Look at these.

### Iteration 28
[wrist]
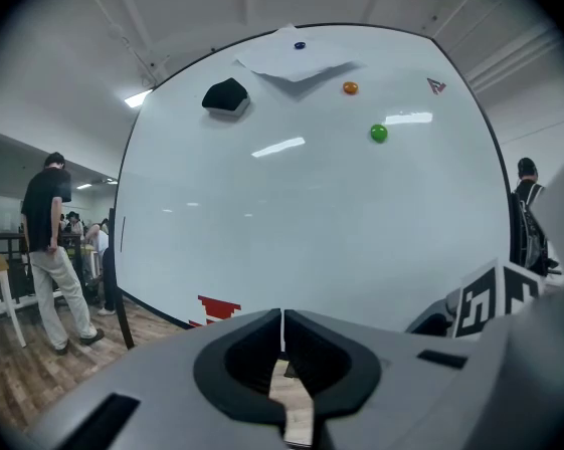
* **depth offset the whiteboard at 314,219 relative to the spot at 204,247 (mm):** -51
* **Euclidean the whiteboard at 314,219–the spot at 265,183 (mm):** 106
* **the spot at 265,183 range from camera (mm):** 263
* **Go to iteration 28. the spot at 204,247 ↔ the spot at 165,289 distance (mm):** 192

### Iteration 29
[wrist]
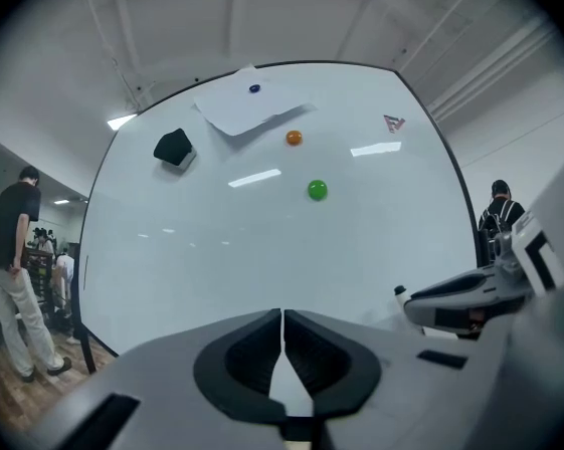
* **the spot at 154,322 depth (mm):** 219
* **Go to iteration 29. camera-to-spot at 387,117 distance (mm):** 270
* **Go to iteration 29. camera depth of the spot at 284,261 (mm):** 221
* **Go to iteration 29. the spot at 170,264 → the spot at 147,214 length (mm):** 145
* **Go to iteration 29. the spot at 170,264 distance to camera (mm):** 244
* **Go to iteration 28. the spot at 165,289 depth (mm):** 318
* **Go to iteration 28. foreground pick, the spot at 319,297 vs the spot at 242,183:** spot at 319,297
